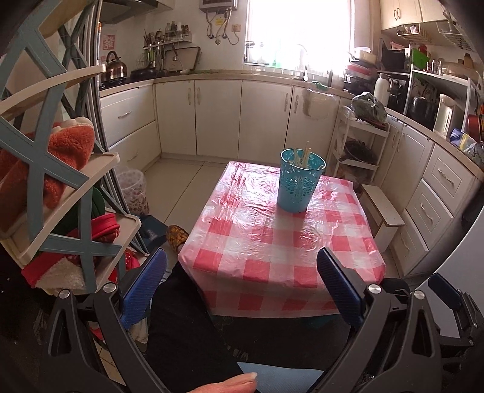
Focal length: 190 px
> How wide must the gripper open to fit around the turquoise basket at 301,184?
Looks like 111 millimeters.
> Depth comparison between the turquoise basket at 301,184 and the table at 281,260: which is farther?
My answer is the turquoise basket.
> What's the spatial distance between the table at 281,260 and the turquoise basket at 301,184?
approx 203 millimeters
